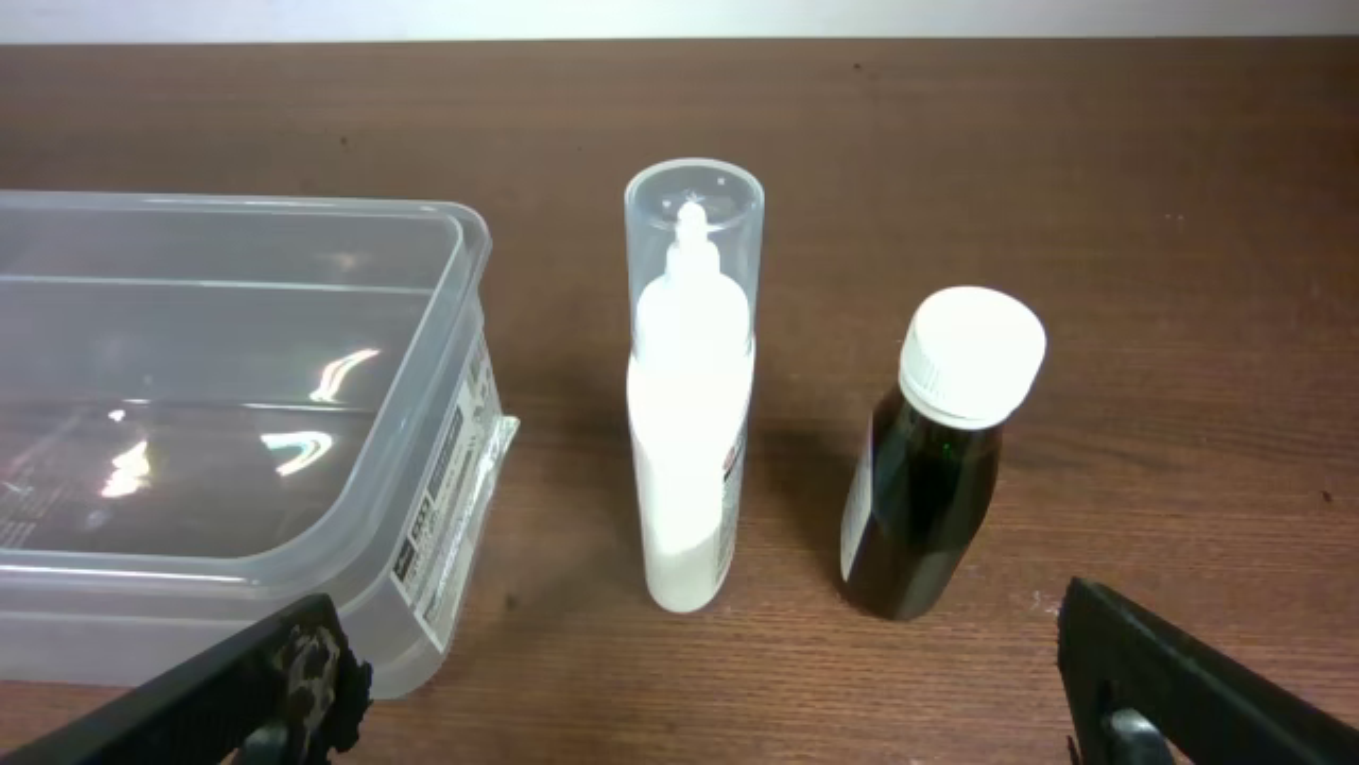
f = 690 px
<question>I want to know how far the container @ x=691, y=198 is from the camera. (in cm) Round it. Tell me briefly.</question>
<answer>15 cm or so.</answer>
<question>What's the grasp width for the dark green bottle? (in cm) Round it. Tell me briefly.</question>
<answer>Roughly 3 cm.</answer>
<question>What width must the gripper clear to close on the container @ x=691, y=198? (in cm) Round it. Answer in a sentence.</question>
<answer>It measures about 3 cm.</answer>
<question>Give me the direct distance from the container @ x=691, y=198 to the dark green bottle @ x=973, y=347. (in cm) Round it. Tell me briefly.</question>
<answer>About 7 cm apart.</answer>
